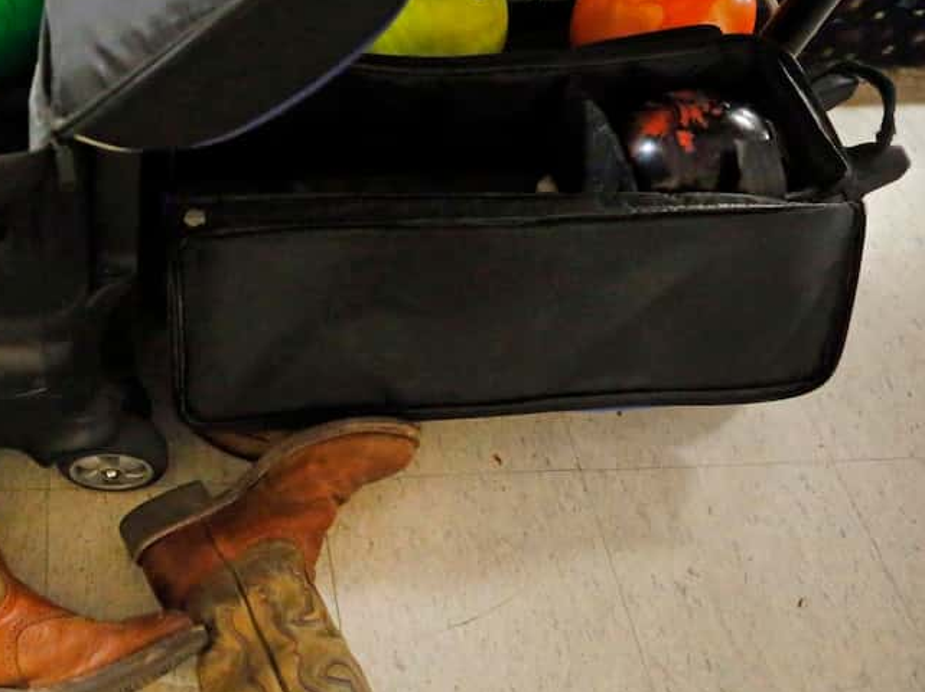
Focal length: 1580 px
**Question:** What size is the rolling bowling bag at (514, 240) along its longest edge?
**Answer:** 79 cm

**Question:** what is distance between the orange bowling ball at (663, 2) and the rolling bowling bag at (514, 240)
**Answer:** 44 cm

